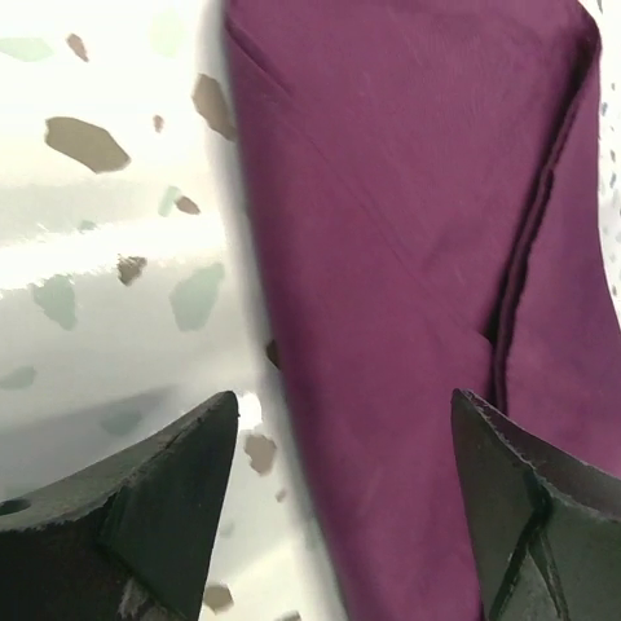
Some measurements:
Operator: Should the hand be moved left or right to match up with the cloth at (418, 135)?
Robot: right
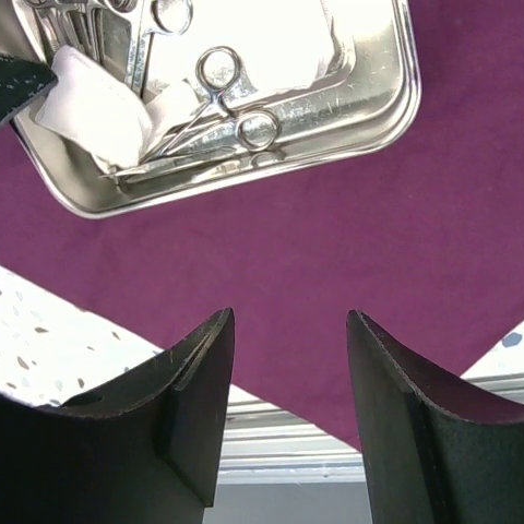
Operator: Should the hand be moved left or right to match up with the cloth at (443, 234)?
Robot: right
